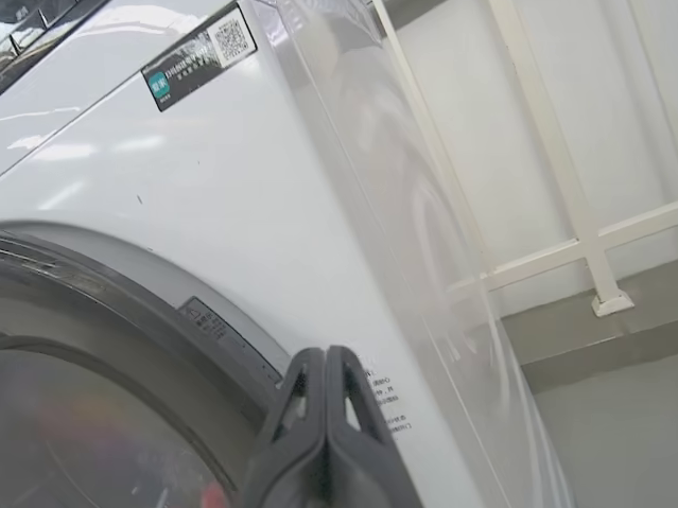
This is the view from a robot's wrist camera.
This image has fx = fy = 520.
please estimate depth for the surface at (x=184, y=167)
approx. 28.8 centimeters

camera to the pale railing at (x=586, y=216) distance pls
approx. 102.3 centimeters

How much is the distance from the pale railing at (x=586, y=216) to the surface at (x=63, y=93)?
approx. 96.6 centimeters

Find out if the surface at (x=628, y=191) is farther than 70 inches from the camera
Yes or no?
no

